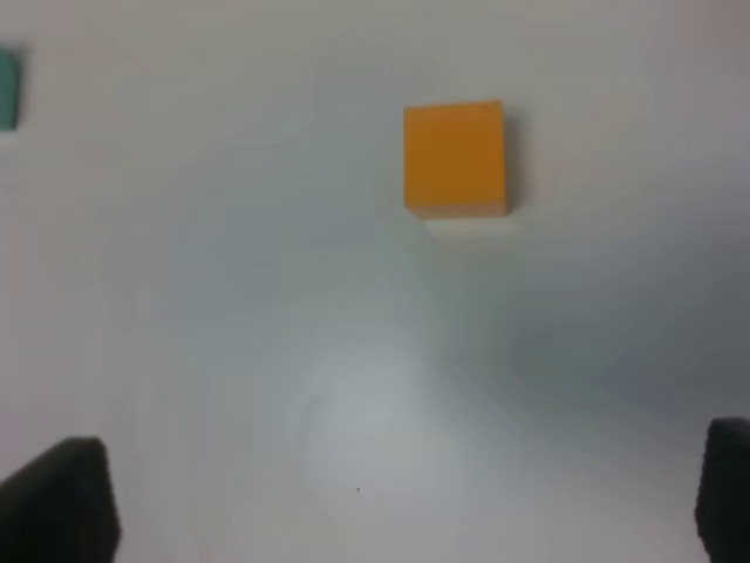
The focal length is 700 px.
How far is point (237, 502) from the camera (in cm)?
33.5
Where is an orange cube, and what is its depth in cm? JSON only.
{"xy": [454, 151], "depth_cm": 28.8}
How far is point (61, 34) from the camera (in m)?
0.389
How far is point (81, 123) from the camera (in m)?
0.379
